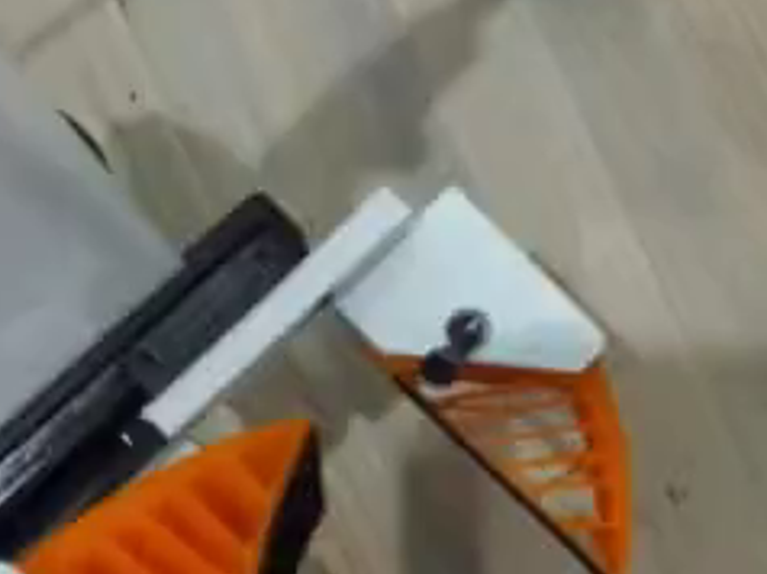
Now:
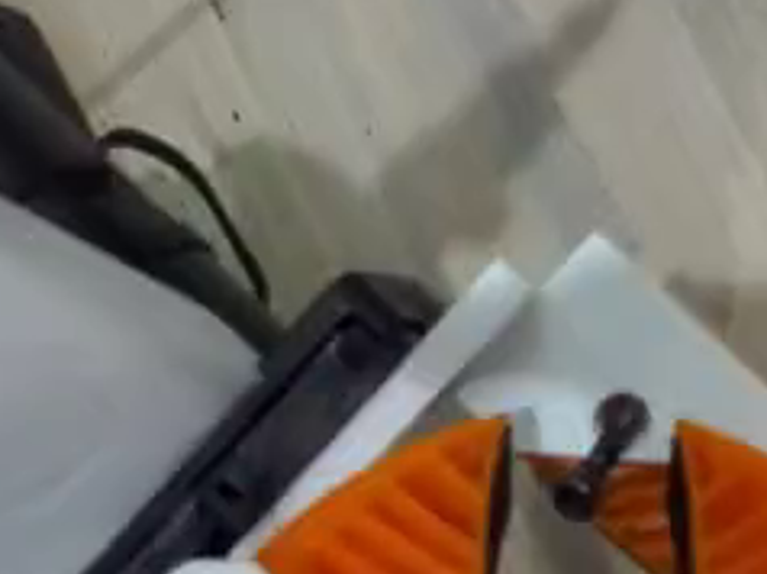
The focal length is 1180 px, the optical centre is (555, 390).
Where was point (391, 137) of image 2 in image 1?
[276, 119]
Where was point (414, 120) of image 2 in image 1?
[297, 106]
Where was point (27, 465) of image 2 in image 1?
out of view
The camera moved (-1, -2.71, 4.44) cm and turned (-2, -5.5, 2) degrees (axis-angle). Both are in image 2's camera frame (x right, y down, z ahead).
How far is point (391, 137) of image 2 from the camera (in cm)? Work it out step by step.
Match in image 1: (276, 119)
Lens distortion: small
With the camera's turn undone = (276, 119) rotated by (2, 5.5, -2) degrees = (382, 89)
Parallax in y = 89 − 137 = -48 px
Pixels from centre = 89 − 390 = -301 px
Depth = (focal length × move down − pixels from centre × move ahead) ÷ parallax = (1180 × (-2.71) − (-301) × 4.44) ÷ (-48) = (-3197.8 − (-1336.44)) ÷ (-48) = -1861.36 ÷ (-48) = 38.8 cm
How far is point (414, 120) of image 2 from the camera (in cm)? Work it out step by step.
Match in image 1: (297, 106)
Lens distortion: small
With the camera's turn undone = (297, 106) rotated by (2, 5.5, -2) degrees = (402, 74)
Parallax in y = 74 − 120 = -46 px
Pixels from centre = 74 − 390 = -316 px
Depth = (focal length × move down − pixels from centre × move ahead) ÷ parallax = (1180 × (-2.71) − (-316) × 4.44) ÷ (-46) = (-3197.8 − (-1403.04)) ÷ (-46) = -1794.76 ÷ (-46) = 39.0 cm
